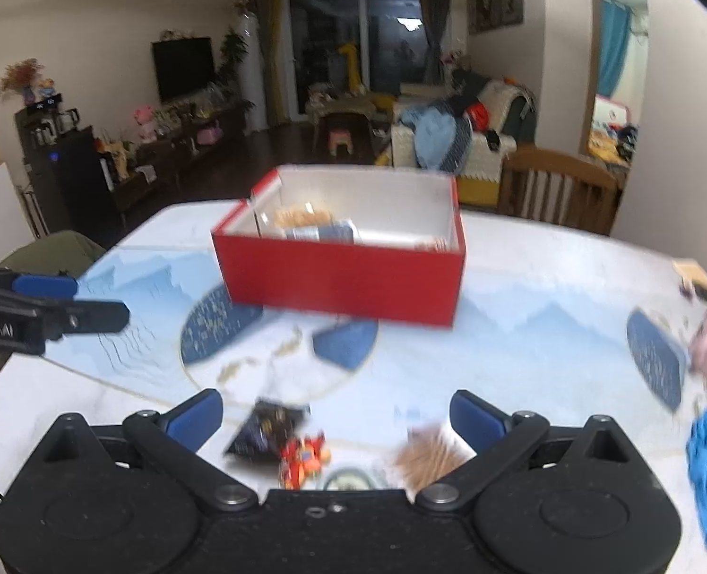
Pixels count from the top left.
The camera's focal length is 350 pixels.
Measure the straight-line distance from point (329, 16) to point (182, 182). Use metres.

2.95 m

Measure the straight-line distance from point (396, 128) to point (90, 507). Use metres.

1.97 m

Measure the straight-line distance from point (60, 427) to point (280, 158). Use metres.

3.44 m

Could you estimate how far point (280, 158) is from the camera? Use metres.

3.19 m

